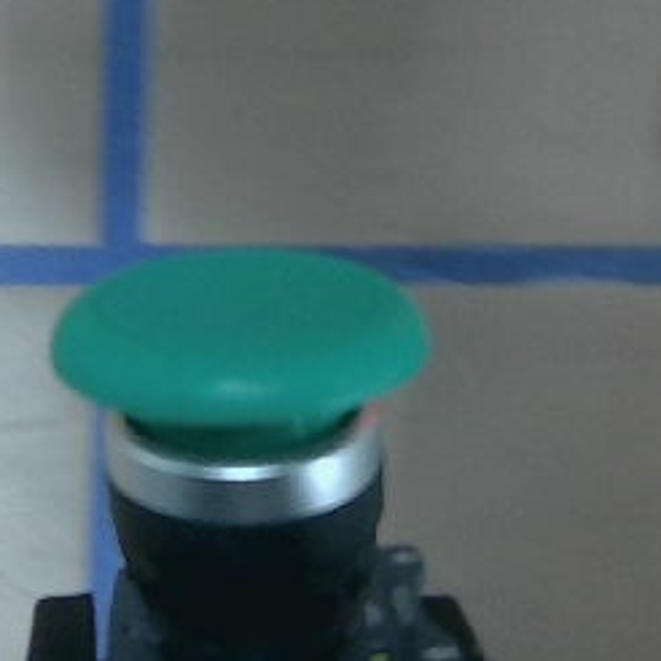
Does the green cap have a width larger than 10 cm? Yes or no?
No
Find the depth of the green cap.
13.3 cm
